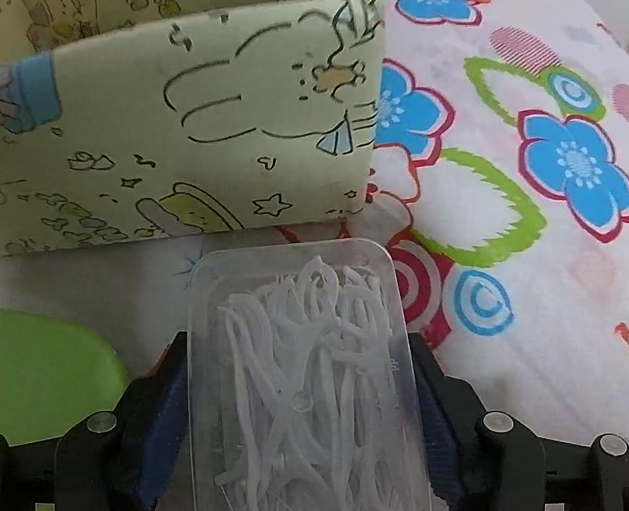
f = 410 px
1. Which has the larger distance to the camera, point <489, 65> or point <199, 308>?
Options: point <199, 308> | point <489, 65>
point <489, 65>
2. What depth does the camera see point <490, 389> at?
Options: 0.278 metres | 0.136 metres
0.136 metres
3. Do you think point <62, 43> or point <27, 336> is closer to the camera?
Options: point <62, 43> | point <27, 336>
point <27, 336>
